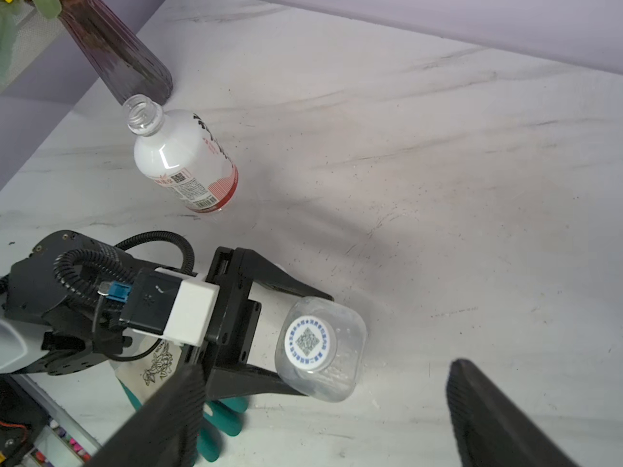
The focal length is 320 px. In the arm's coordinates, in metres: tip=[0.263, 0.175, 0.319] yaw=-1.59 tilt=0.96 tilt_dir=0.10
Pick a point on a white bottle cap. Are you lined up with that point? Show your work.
White bottle cap: pixel (310, 342)
Going straight down, the gripper lands at: (367, 378)
Error right in the image ≈ -0.026 m
Error up in the image ≈ 0.018 m
Image right, in the arm's axes = (cos(yaw), sin(yaw)) = (cos(-1.59), sin(-1.59)) = (-0.019, -1.000)
Image up, in the arm's axes = (-sin(yaw), cos(yaw)) = (1.000, -0.019)
Move = error right × image right + error up × image up = -0.026 × (-0.019, -1.000) + 0.018 × (1.000, -0.019) = (0.018, 0.026) m
Target = tip + move = (0.263, 0.175) + (0.018, 0.026) = (0.281, 0.201) m
Distance to move = √(0.018² + 0.026²) = 0.032 m
Lined up (within 0.02 m)? 0.032 ≥ 0.02, so no
